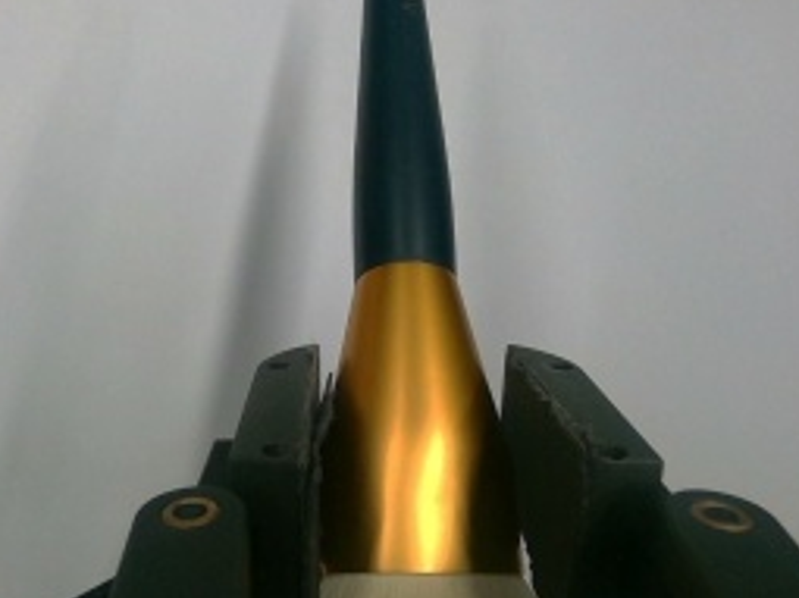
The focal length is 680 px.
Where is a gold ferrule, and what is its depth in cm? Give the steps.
Position in the image: (415, 471)
Endpoints: (333, 417), (496, 417)
Size in pixels = 496 - 333 = 163 px
True size ≈ 2.0 cm
Distance from the camera = focal length × true size / size in pixels = 680 × 2.0 / 163 = 8.3 cm
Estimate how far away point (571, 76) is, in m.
0.224
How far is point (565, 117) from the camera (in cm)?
22.1
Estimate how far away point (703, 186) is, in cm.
21.5
